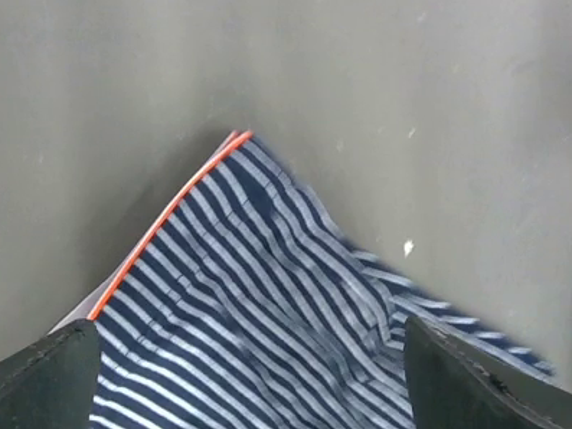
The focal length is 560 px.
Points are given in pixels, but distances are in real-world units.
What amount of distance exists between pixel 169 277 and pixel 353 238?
0.277ft

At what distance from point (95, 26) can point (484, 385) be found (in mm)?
169

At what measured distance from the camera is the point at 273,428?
0.24 meters

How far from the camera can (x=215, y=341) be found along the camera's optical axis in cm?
22.3

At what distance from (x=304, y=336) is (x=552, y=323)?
0.501ft

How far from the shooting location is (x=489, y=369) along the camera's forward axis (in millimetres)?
107

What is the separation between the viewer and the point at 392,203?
0.26 metres

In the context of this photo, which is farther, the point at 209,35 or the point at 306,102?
the point at 306,102

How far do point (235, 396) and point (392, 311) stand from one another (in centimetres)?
8.3

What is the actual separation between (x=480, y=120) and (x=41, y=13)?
19.4 centimetres

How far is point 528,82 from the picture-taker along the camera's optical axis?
0.28 meters

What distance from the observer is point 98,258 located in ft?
0.67

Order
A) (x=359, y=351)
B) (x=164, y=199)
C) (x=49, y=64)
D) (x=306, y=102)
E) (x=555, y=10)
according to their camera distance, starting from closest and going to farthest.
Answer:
(x=49, y=64)
(x=164, y=199)
(x=306, y=102)
(x=359, y=351)
(x=555, y=10)

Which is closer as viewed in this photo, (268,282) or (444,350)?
(444,350)

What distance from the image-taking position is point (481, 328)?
0.941 ft

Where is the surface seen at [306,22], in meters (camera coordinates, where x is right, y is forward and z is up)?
(0.008, 0.230, 0.076)

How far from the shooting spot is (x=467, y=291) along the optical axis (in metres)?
0.28

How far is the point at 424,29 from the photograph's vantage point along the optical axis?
0.26 meters

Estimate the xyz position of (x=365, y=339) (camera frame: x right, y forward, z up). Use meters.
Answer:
(0.036, 0.257, -0.057)

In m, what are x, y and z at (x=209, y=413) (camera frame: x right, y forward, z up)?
(-0.032, 0.226, -0.083)

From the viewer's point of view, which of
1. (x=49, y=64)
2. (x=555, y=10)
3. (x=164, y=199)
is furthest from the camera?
(x=555, y=10)

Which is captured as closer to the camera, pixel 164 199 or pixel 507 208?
pixel 164 199

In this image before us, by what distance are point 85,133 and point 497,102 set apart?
19.0 centimetres
